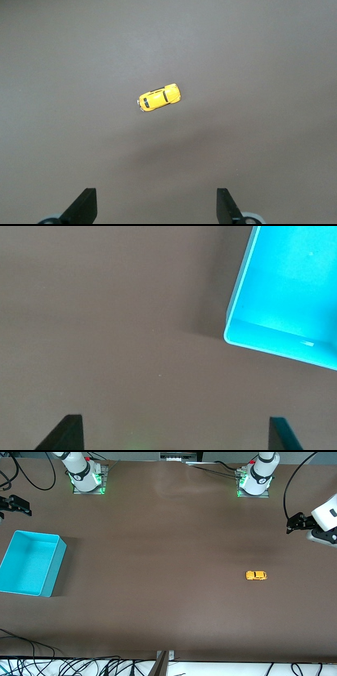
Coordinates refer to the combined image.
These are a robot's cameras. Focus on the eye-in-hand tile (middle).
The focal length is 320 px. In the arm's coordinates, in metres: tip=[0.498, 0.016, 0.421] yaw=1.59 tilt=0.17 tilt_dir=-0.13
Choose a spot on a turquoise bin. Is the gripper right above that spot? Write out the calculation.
Turquoise bin: pixel (251, 286)
Going straight down, the gripper lands at: (197, 276)
Error right in the picture ≈ 0.099 m
Error up in the picture ≈ -0.020 m
Picture right, in the arm's axes = (cos(yaw), sin(yaw)) = (cos(1.59), sin(1.59)) = (-0.019, 1.000)
Picture up, in the arm's axes = (-sin(yaw), cos(yaw)) = (-1.000, -0.019)
Move = error right × picture right + error up × picture up = 0.099 × (-0.019, 1.000) + (-0.020) × (-1.000, -0.019) = (0.018, 0.099) m
New position = tip + move = (0.498, 0.016) + (0.018, 0.099) = (0.516, 0.115) m
Length of the move = √(0.018² + 0.099²) = 0.101 m
Lined up (within 0.02 m)? 0.101 ≥ 0.02, so no
